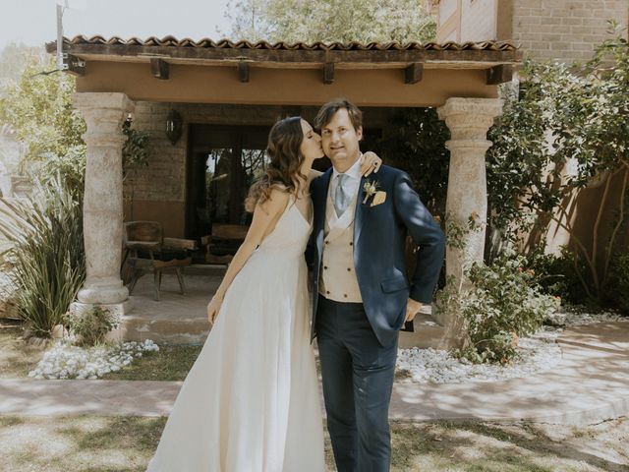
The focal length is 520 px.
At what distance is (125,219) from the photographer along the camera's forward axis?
361 inches

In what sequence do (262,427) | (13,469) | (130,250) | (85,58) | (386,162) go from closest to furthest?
1. (262,427)
2. (13,469)
3. (85,58)
4. (130,250)
5. (386,162)

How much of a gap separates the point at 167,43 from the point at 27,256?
291 centimetres

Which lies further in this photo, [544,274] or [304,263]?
[544,274]

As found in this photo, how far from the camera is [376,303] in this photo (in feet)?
7.36

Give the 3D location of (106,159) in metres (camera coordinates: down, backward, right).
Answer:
(-0.84, -5.71, -2.28)

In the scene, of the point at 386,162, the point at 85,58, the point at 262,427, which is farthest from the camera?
the point at 386,162

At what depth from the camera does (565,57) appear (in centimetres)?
847

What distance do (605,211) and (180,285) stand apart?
6864mm

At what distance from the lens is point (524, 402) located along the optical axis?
4.22 metres

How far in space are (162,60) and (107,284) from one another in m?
2.48

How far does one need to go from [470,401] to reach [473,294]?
1.52 m

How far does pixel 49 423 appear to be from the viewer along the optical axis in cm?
365

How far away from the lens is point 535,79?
7.58 metres

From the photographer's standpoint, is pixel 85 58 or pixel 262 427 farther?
pixel 85 58

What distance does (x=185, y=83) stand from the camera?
5.66 m

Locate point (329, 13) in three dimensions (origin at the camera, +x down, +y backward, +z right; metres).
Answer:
(-8.38, -19.59, 0.57)

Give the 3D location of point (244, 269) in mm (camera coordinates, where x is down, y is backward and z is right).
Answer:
(168, -2586, -349)

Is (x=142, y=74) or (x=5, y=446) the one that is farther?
(x=142, y=74)

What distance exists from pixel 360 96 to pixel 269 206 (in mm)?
3548

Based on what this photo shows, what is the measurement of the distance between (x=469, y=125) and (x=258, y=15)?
2045cm

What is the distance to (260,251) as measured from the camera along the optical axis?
8.48ft

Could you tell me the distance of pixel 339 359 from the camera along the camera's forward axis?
2.41 meters
